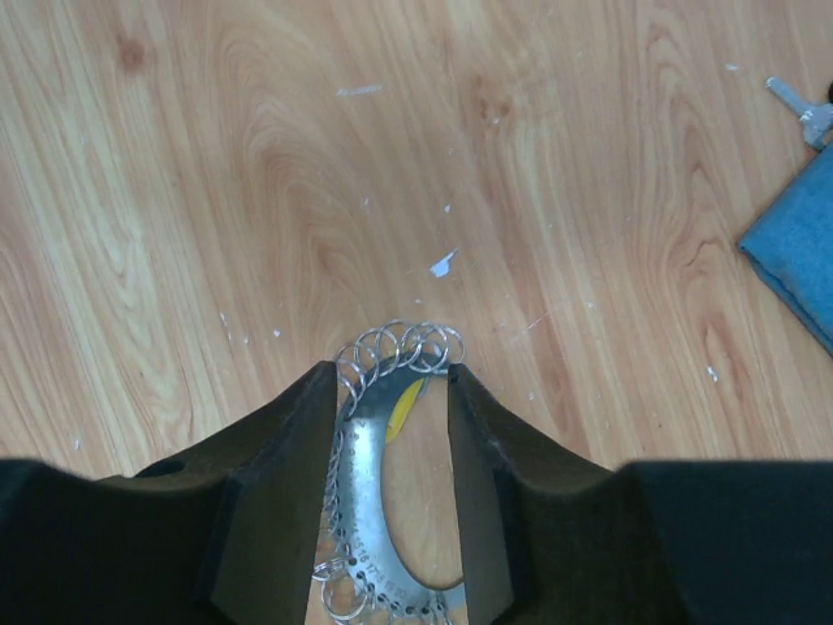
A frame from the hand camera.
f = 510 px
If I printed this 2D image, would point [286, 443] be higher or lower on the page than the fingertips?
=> Lower
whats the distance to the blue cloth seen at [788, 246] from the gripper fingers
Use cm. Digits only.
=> 23.4
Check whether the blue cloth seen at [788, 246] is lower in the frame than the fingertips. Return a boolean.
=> False
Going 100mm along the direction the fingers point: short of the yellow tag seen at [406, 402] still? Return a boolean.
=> False
